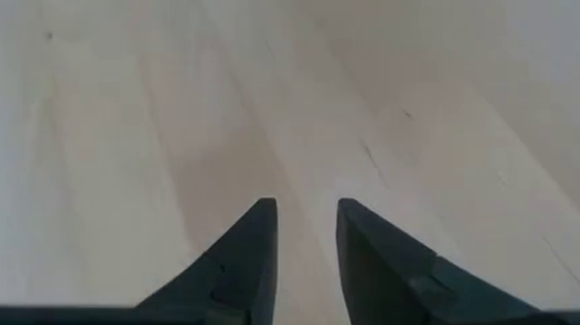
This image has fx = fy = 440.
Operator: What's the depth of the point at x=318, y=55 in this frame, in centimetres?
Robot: 22.9
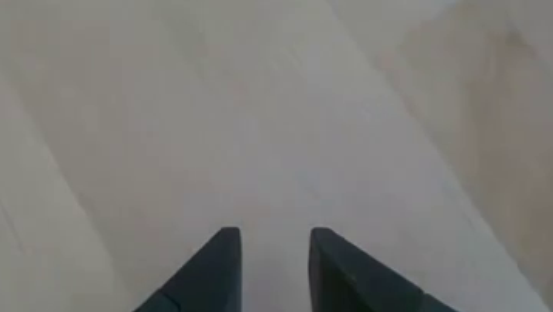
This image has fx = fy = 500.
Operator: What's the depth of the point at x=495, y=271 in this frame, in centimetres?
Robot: 14.8
